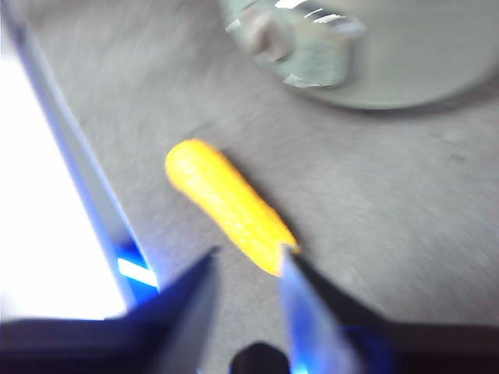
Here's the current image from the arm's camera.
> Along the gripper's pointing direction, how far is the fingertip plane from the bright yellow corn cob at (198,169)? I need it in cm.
Estimated 14.4 cm.
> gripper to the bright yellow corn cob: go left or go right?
Pretty sure it's left.
